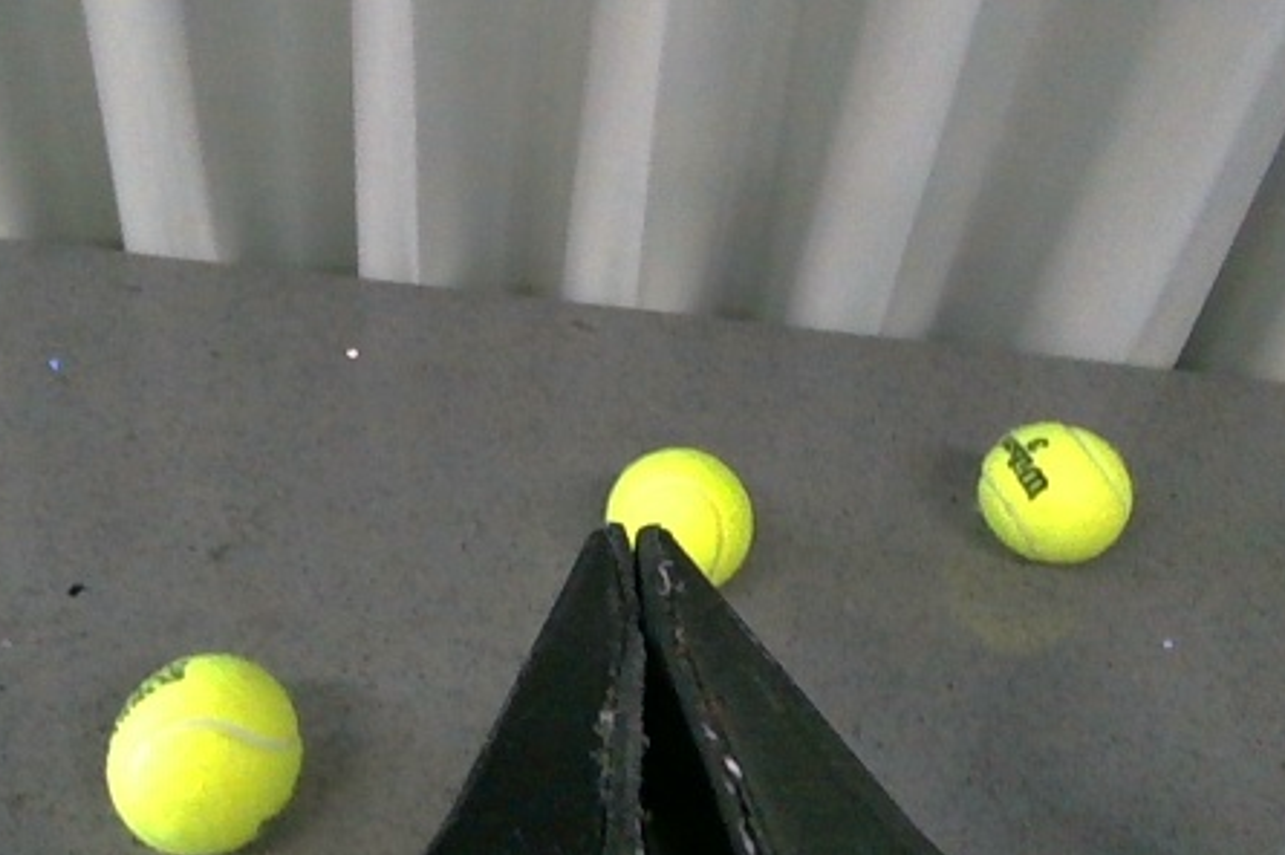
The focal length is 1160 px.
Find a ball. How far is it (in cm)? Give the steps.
Position in the image: (203, 764)
Edge pixels: (108, 756), (301, 756)
Size in the image = 301 - 108 = 193 px
True size ≈ 6.7 cm
Distance = focal length × true size / size in the image = 1160 × 6.7 / 193 = 40.3 cm
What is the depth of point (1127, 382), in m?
0.720
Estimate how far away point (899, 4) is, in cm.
62.4
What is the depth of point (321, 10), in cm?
67.2
